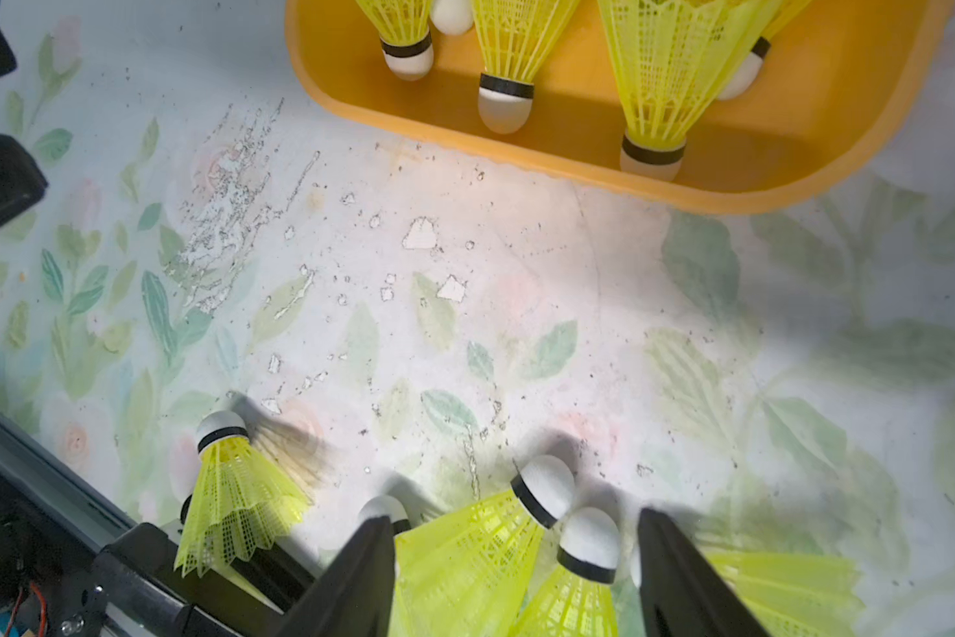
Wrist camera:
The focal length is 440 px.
If the orange box @ (777, 143) must leave the photo by the nearest side, which way does it travel, right or left?
[A] right [B] left
[A]
Which half of the frame is the better place to drop a tool that must not touch the part of the orange box @ (777, 143), left or right?
[A] left [B] right
[A]
